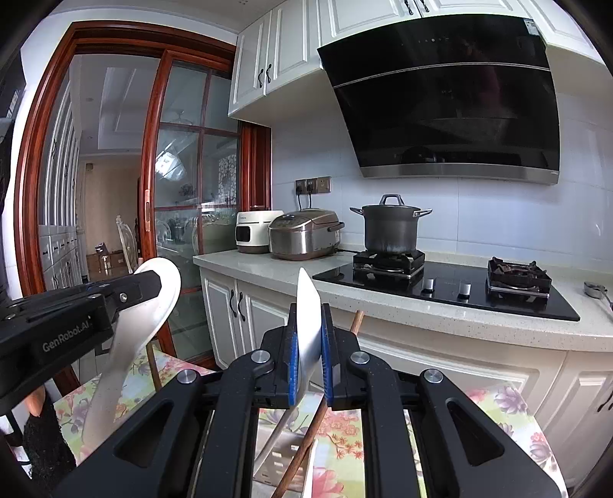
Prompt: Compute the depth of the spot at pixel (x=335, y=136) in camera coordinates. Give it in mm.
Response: 1192 mm

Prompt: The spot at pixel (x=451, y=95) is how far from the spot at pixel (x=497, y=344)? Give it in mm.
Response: 794 mm

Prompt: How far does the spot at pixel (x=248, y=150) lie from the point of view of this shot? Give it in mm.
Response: 1492 mm

